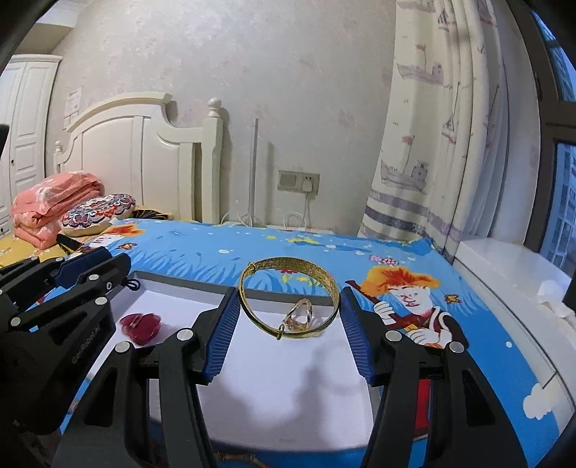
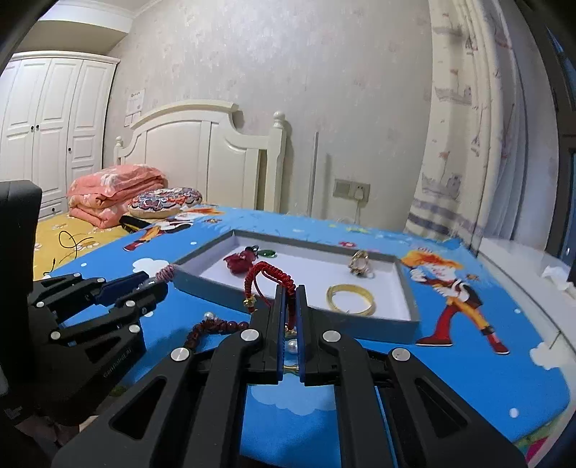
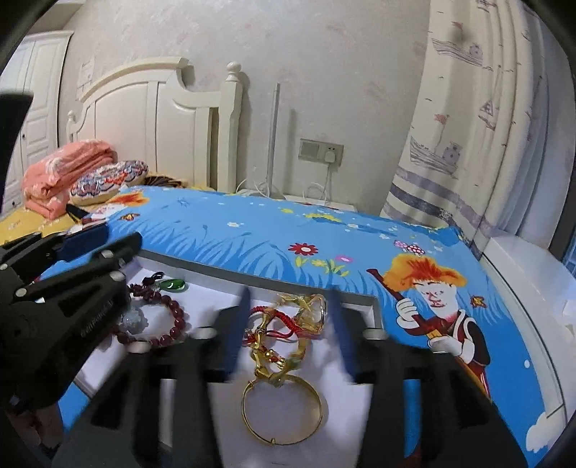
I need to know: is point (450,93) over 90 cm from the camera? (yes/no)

no

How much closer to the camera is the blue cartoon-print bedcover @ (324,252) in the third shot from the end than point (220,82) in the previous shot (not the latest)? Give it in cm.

61.8

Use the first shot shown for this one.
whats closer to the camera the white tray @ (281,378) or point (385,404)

point (385,404)

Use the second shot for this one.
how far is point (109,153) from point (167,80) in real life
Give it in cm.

98.4

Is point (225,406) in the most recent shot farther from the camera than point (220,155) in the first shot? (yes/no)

no

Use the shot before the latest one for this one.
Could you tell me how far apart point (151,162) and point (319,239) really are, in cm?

143.1

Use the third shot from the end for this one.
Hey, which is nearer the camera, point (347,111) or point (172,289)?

point (172,289)

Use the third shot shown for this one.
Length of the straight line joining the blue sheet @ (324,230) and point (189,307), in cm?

25.1

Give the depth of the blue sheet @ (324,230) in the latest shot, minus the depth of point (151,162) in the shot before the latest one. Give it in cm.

-91.6

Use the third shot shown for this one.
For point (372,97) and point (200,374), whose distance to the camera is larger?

point (372,97)

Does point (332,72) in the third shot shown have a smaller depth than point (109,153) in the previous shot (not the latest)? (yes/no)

yes

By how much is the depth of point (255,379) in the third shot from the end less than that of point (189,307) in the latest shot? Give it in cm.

3.2

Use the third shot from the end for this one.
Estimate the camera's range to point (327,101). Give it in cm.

79.5

